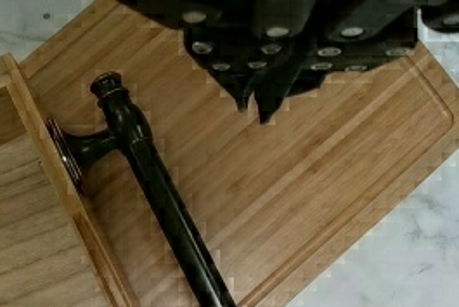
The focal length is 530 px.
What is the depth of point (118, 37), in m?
0.46
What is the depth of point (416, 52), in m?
0.45
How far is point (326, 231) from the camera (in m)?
0.43
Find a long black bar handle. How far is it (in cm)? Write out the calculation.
Location: (129, 129)
Edge pixels: (176, 256), (203, 242)
Size in the image = sqrt((203 - 176)**2 + (256 - 242)**2) = 30 px
Physical size ~ 2.1 cm
Depth = focal length * physical size / size in the image = 530 * 2.1 / 30 = 37.1 cm
